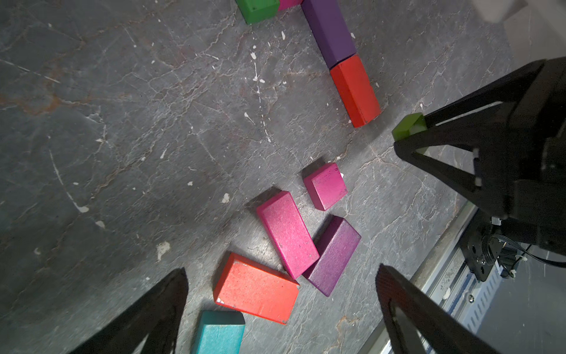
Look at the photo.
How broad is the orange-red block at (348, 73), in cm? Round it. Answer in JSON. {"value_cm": 3}
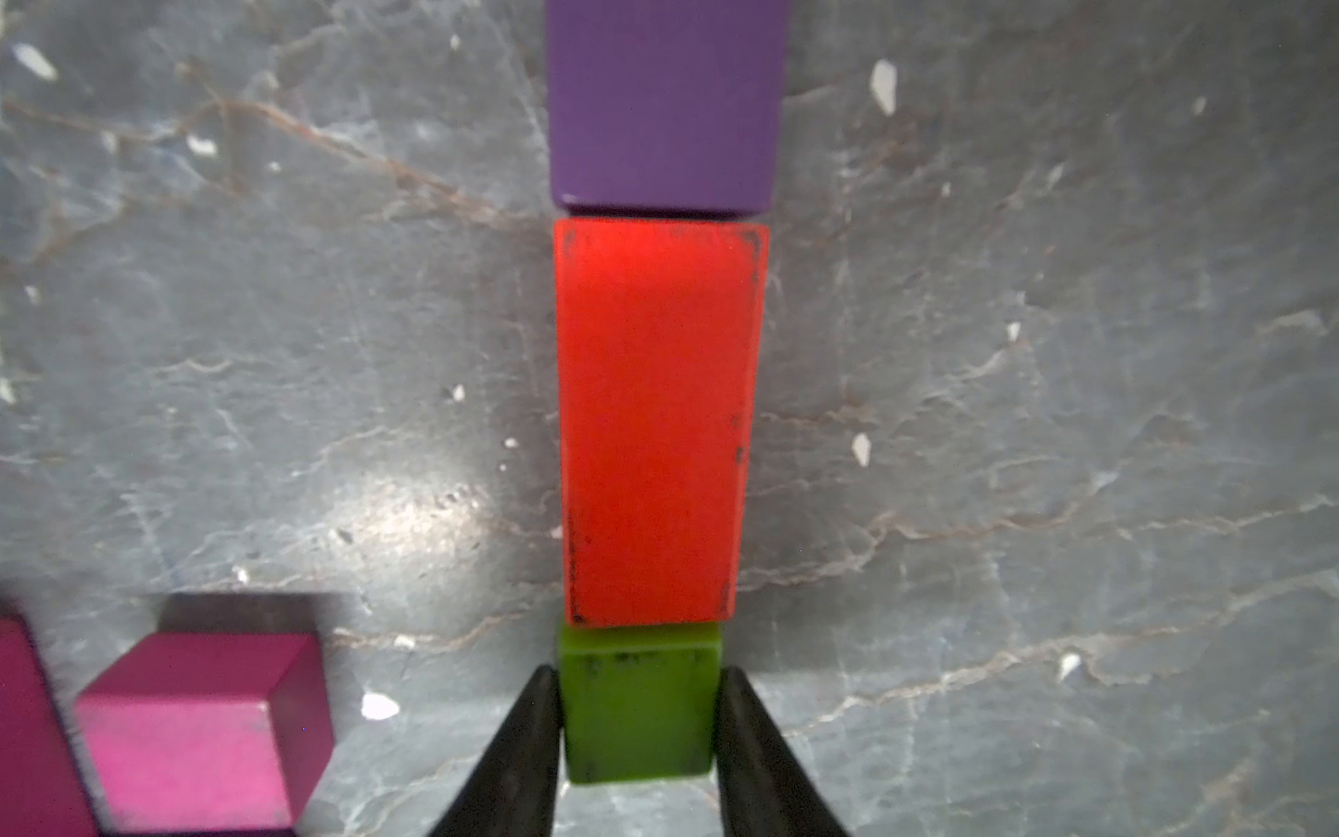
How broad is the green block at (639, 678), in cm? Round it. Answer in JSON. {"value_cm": 3}
